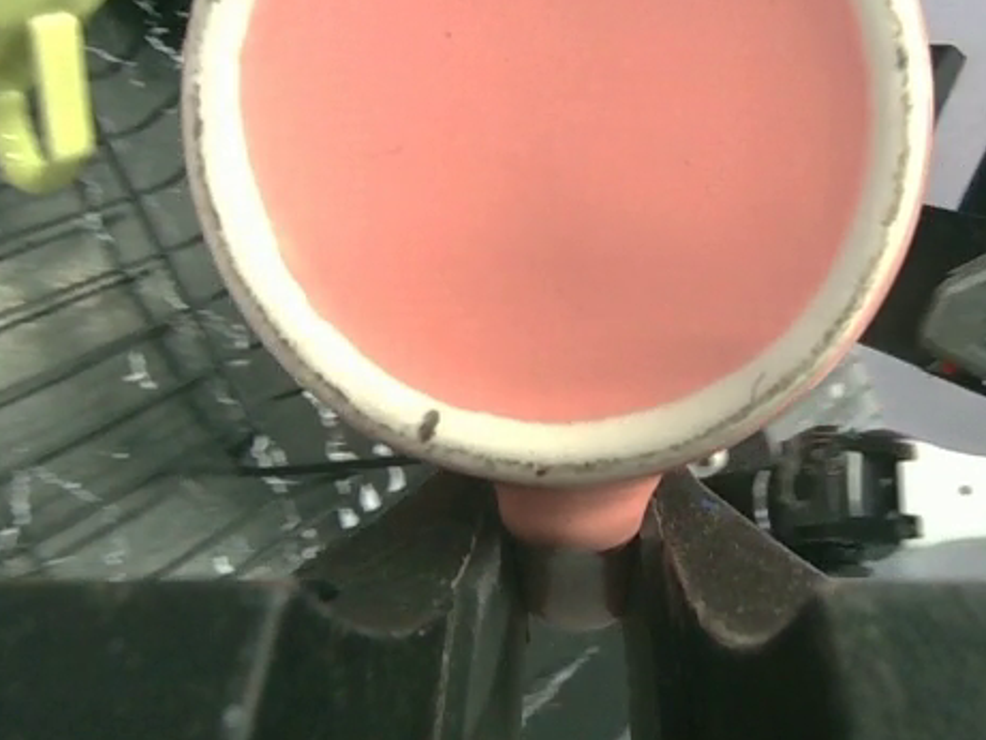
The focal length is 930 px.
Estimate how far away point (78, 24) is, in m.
0.294
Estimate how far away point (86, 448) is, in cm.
36.7
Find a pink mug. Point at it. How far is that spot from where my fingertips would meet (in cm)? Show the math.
Where the fingertips would meet: pixel (573, 423), depth ≈ 14.9 cm
Pink mug: pixel (557, 73), depth ≈ 6.8 cm
Ahead = object depth - fingertip depth = 6.8 - 14.9 = -8.1 cm
Right of the fingertips ≈ 0.0 cm
Down from the fingertips ≈ -3.5 cm
Total distance = √(ahead² + right² + down²) = √((-8.1)² + 0.0² + (-3.5)²) = 8.8 cm
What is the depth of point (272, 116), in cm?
7.1
